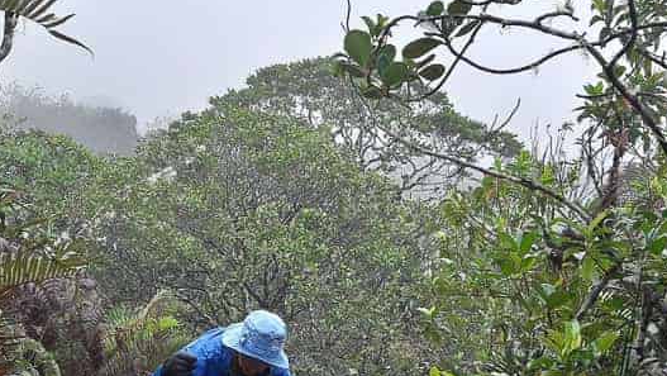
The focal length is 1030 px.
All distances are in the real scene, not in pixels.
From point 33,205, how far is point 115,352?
561 centimetres

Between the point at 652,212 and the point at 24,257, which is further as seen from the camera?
the point at 652,212

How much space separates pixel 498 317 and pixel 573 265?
1.14m

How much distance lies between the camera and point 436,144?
26.8 m

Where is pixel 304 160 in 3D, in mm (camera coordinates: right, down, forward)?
(-494, -446, 17129)

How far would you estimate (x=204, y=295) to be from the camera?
16.0 metres

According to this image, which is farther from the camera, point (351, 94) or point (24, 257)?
point (351, 94)

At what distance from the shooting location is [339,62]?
5.15 metres

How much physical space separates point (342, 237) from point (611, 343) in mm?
12202

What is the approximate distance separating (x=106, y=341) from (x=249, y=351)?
632cm

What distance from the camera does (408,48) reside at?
15.5ft

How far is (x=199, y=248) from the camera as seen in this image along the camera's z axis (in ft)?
52.6

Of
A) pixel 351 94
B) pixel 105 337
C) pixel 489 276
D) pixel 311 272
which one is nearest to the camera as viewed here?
pixel 489 276

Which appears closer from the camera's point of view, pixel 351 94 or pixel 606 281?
pixel 606 281

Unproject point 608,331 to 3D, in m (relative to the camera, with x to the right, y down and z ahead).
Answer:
(1.41, 0.74, 5.37)

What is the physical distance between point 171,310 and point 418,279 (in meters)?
3.98

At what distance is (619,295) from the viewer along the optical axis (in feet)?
18.0

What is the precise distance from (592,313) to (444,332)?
4215mm

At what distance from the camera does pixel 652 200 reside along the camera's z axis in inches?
266

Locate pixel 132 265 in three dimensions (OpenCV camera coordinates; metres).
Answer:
(-3.29, 1.26, 16.59)

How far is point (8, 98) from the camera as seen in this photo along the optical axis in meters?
52.5

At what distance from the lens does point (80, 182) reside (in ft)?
59.8

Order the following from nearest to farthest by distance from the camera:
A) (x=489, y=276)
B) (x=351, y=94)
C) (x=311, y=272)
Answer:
(x=489, y=276) → (x=311, y=272) → (x=351, y=94)
